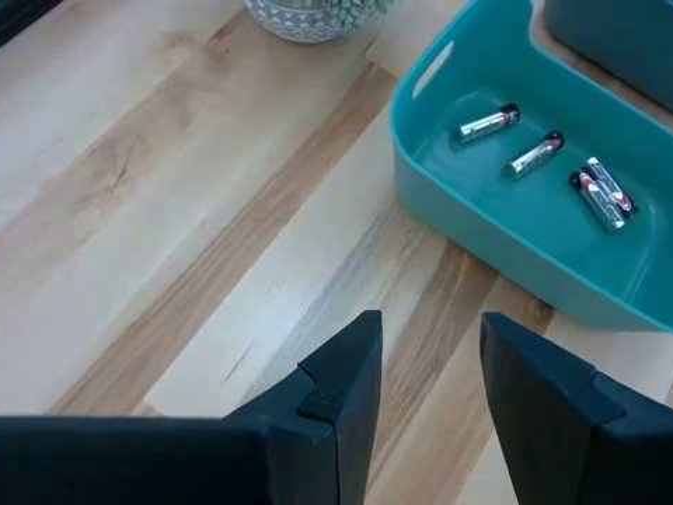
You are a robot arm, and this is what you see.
<question>How far above or below the gripper's pointing line is the silvery-and-dark battery located at (533, 159) in the wrist camera image in cm? Return JSON. Use signs: + is up.</question>
<answer>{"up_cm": 1.4}</answer>
<question>Along the approach direction, how far is the silvery-and-dark battery located at (533, 159) past the fingertips in cm? Return JSON.</question>
<answer>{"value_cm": 21.8}</answer>
<question>teleop check: sideways distance from claw to the silvery-and-dark battery located at (533, 159) in cm? Return JSON. Use signs: + is right.</question>
<answer>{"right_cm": 8.5}</answer>
